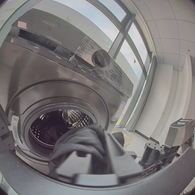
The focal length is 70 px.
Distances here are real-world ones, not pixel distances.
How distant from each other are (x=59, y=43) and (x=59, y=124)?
1.538 ft

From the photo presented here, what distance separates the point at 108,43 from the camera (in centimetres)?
92.2

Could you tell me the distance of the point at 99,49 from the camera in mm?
182

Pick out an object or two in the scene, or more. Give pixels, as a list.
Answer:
- cloth (80, 142)

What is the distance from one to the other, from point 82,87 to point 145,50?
2.637m

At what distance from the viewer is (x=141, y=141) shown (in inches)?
55.55

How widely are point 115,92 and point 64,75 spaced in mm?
212

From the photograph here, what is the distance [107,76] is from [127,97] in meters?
0.201

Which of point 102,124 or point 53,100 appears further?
point 102,124

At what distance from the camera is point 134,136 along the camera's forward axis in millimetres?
1650

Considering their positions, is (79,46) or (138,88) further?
(138,88)

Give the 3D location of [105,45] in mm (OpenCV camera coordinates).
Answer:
(133, -863, 906)

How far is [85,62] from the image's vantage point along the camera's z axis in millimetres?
166

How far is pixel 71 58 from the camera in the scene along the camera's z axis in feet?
0.471

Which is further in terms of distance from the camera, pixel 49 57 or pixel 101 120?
pixel 101 120

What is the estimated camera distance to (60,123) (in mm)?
434

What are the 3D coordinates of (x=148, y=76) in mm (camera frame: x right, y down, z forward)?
(1775, -741, 1895)

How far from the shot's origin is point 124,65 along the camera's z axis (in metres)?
1.264
